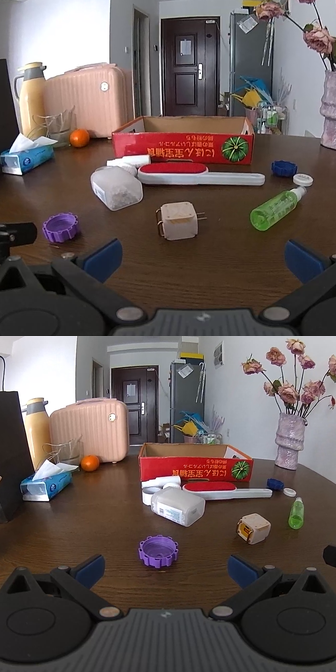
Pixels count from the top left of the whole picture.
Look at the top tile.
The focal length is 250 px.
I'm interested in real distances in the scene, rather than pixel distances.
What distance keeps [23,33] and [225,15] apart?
11.769ft

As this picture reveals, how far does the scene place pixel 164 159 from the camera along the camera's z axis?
1.886 ft

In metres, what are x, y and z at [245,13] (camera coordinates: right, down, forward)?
(0.911, -1.999, 2.644)

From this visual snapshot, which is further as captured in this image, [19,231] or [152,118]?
[152,118]

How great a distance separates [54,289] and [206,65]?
5029 mm

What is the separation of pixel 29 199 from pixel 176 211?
313 mm

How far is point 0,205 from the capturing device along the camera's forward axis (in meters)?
0.423

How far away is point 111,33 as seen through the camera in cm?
273.7

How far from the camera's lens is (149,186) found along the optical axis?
0.459 m

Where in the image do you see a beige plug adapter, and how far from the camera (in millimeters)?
(178, 219), 298 millimeters

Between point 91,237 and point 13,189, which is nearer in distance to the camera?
point 91,237

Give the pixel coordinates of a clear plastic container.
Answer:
(116, 187)

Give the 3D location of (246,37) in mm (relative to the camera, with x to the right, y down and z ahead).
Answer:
(931, -1679, 2756)

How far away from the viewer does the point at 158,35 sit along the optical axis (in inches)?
175.77

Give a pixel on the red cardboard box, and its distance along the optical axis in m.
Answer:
(183, 147), 0.552 m

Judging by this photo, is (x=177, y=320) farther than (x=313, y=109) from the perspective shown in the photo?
No

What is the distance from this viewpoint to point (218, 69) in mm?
4573

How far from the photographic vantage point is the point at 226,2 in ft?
13.016

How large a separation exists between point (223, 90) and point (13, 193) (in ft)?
15.508

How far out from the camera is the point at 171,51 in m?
4.648

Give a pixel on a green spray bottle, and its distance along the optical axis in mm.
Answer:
(275, 209), 310 mm

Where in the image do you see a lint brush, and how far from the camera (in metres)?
[199, 174], 0.439 metres
